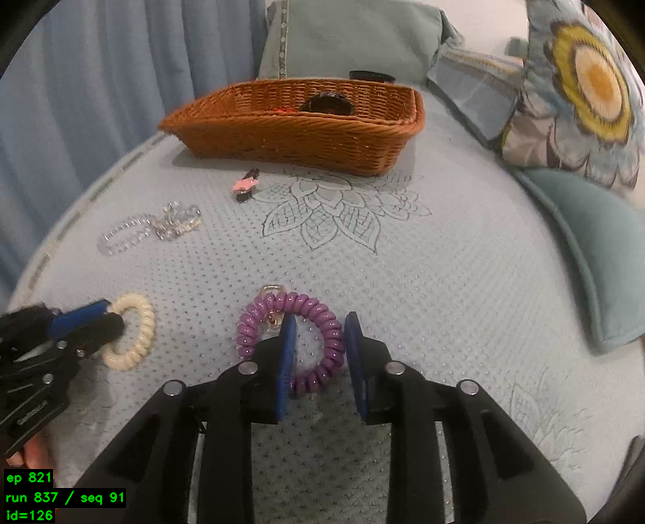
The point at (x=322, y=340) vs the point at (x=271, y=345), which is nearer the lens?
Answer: I'd say the point at (x=271, y=345).
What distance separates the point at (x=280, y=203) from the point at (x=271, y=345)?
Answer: Around 13.1 centimetres.
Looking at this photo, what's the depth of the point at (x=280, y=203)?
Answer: About 19.6 centimetres from the camera.
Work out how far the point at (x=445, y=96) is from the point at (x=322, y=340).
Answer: I get 83.8 centimetres.
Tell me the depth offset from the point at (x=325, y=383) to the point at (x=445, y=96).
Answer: Roughly 48.3 centimetres farther from the camera.
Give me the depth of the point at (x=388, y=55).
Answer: Depth: 74.3 centimetres.
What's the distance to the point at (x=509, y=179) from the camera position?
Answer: I'd say 26.6 centimetres.
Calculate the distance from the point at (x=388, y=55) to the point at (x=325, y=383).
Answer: Just about 115.4 centimetres.
